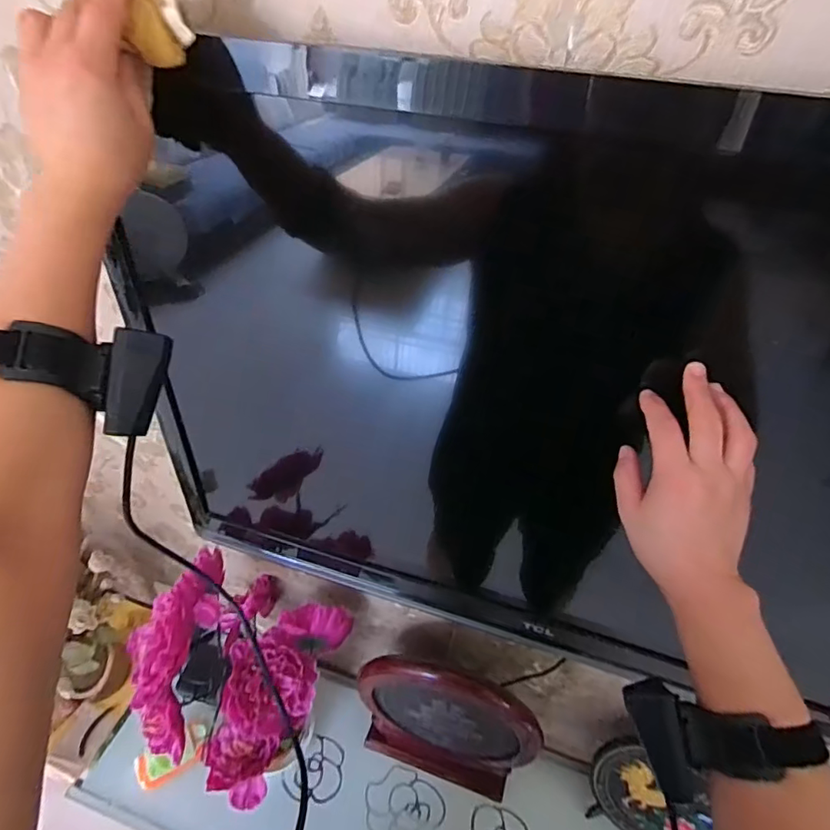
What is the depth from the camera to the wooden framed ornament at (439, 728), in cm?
86.4
